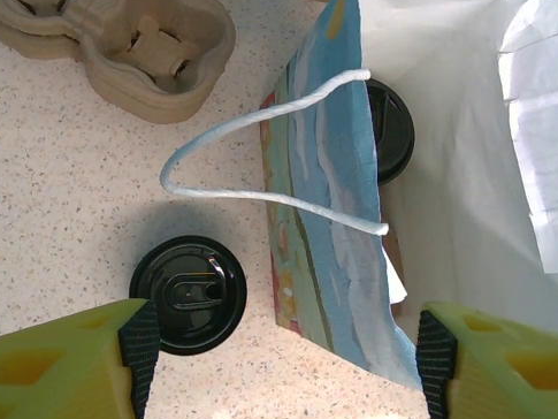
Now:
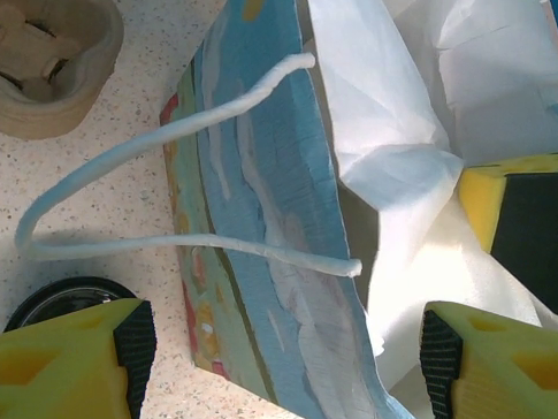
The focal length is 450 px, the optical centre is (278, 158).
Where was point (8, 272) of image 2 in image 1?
[136, 229]
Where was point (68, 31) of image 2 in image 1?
[191, 37]
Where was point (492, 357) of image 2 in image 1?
on the gripper
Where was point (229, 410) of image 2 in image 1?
[306, 368]
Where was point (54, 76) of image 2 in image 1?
[179, 73]
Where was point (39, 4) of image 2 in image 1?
[171, 15]
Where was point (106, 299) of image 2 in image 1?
[211, 257]
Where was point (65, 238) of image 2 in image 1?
[179, 207]
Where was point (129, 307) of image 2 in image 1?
on the gripper
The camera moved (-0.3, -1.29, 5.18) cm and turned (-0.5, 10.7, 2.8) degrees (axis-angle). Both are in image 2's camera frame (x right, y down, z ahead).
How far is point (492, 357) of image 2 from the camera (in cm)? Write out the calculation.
Same point in image 1: it moves with the camera, so can't triangulate
Depth by eye ≈ 6.5 cm
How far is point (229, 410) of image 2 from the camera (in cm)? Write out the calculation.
Same point in image 1: (306, 368)
Lens distortion: small
Without the rotation = (306, 368) rotated by (0.5, -10.7, -2.8) degrees = (232, 364)
Shift in y = 364 - 410 = -46 px
Pixels from centre = 364 - 158 = 206 px
Depth = (focal length · move down - pixels from centre · move ahead) / shift = (450 · (-1.29) - 206 · 5.18) / (-46) = (-580.5 - 1067.08) / (-46) = -1647.58 / (-46) = 35.8 cm
